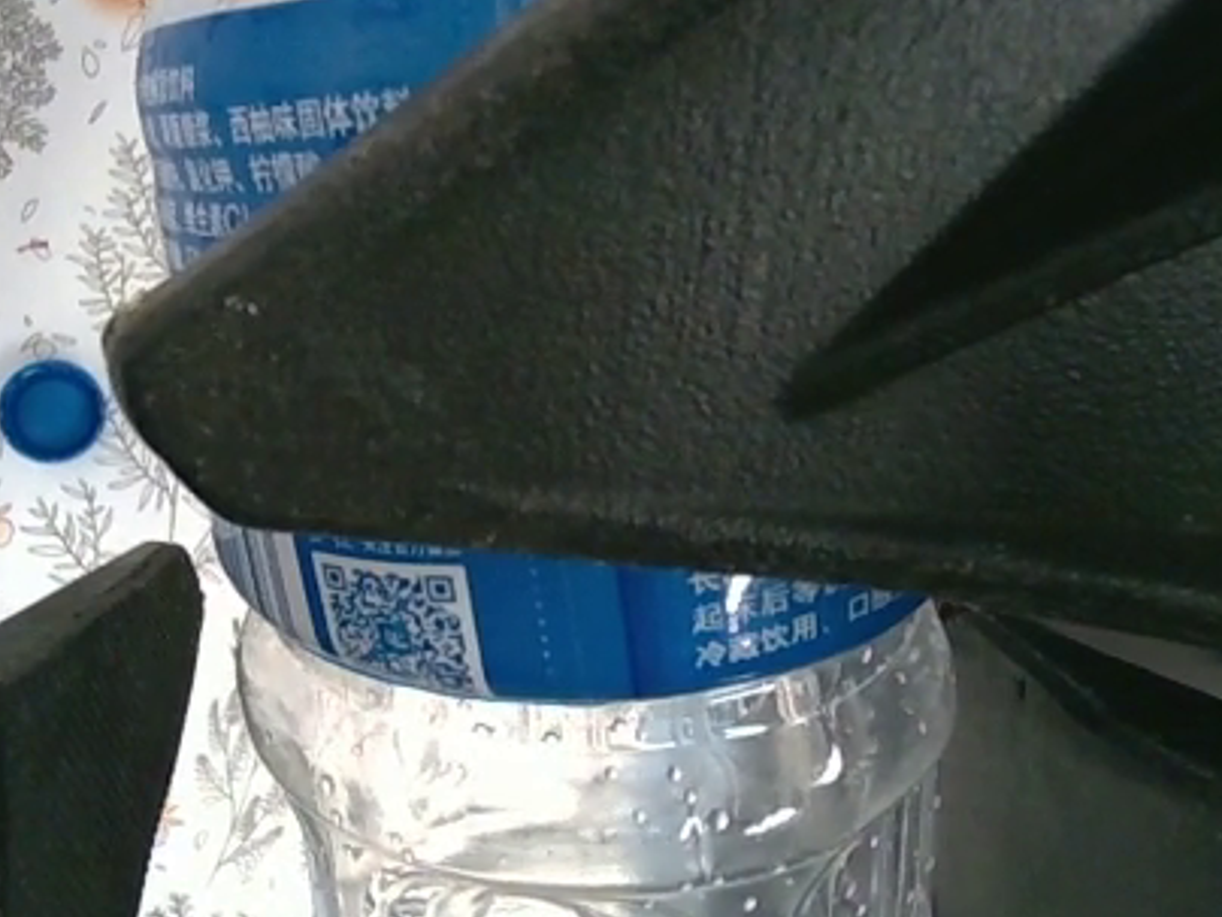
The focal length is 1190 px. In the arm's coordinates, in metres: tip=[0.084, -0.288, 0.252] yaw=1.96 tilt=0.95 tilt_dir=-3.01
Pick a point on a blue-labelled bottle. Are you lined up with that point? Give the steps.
Blue-labelled bottle: pixel (594, 755)
Going straight down, the gripper lands at: (284, 508)
Gap right in the image: about -0.014 m, ignoring height (the point only appears right of the landing spot because of the viewpoint)
Gap up in the image: about -0.008 m
Image right, in the arm's axes = (cos(yaw), sin(yaw)) = (cos(1.96), sin(1.96)) = (-0.379, 0.925)
Image up, in the arm's axes = (-sin(yaw), cos(yaw)) = (-0.925, -0.379)
Move = gap right * image right + gap up * image up = -0.014 * (-0.379, 0.925) + (-0.008) * (-0.925, -0.379) = (0.013, -0.010) m
New position = tip + move = (0.084, -0.288) + (0.013, -0.010) = (0.097, -0.298) m
Length of the move = sqrt(0.013^2 + (-0.010)^2) = 0.016 m
Lined up (within 0.02 m)? 0.016 < 0.02, so yes
